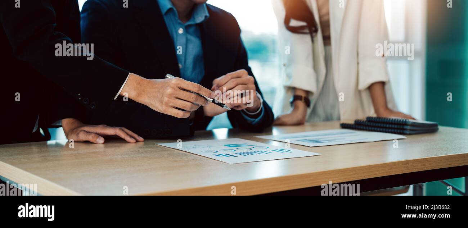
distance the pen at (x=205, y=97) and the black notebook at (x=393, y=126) 484 millimeters
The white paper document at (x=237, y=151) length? 300 millimeters
